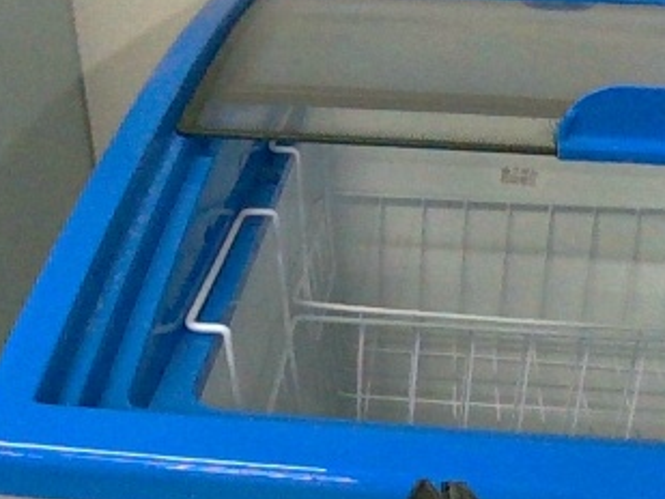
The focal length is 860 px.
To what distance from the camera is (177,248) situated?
0.39 meters

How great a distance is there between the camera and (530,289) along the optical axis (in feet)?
2.62

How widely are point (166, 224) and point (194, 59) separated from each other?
0.15 meters

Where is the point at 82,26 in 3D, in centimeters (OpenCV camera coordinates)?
(-24.2, -21.5, 86.5)

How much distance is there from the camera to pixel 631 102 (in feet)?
1.44

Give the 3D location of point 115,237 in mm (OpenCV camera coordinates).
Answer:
(-92, -4, 371)

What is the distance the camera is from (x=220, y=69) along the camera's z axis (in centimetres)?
52.4

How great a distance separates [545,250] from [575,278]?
42 mm

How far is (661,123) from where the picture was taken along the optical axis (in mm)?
434

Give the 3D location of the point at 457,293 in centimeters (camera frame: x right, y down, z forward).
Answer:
(11.8, 4.2, 80.8)

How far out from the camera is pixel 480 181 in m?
0.76

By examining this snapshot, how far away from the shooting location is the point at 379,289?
81.1 cm

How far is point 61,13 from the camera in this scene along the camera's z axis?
835mm

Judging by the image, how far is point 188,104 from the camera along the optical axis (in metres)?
0.47

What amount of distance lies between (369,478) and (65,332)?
0.427 feet
